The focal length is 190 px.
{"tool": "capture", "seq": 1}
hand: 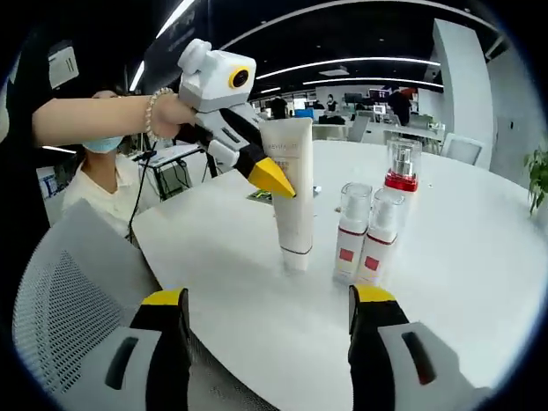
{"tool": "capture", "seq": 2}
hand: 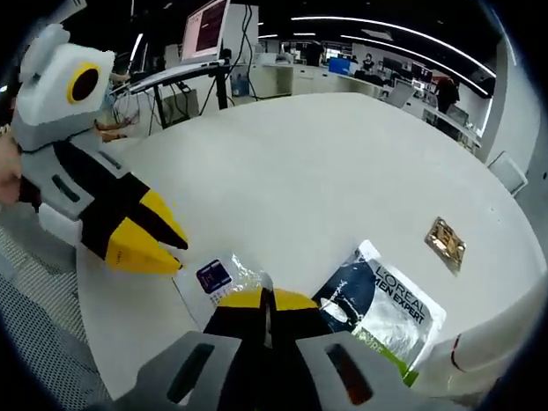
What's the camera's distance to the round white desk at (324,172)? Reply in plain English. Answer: I'd estimate 0.231 m.
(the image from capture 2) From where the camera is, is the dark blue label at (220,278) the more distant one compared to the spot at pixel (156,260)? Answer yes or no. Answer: Yes.
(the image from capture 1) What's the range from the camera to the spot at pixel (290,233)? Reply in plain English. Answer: Estimated at 0.217 m.
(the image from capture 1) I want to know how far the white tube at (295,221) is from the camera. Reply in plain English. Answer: Approximately 0.205 m.
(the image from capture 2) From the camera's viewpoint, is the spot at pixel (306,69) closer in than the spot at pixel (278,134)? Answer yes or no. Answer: No.
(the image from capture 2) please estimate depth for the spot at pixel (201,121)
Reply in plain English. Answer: Close to 0.366 m.
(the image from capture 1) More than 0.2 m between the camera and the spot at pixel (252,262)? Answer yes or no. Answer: Yes.
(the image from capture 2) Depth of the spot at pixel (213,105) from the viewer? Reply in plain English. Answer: The depth is 1.775 m.
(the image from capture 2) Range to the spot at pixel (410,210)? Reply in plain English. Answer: 0.186 m or so.
